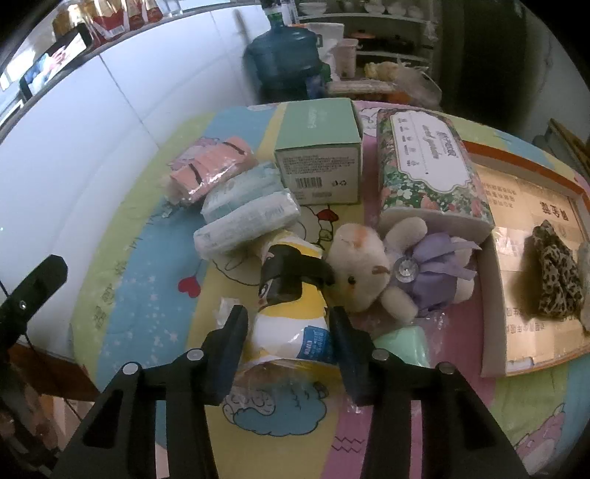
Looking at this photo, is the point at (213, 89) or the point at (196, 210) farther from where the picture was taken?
My answer is the point at (213, 89).

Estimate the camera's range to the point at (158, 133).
It's about 0.369 m away.

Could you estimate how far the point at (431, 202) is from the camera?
Maybe 0.116 m.

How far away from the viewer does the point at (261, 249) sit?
I'd say 0.161 m.

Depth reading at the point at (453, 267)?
0.099 m or so.

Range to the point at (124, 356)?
Looks like 0.170 m.

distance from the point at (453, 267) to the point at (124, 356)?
Around 0.285 m.

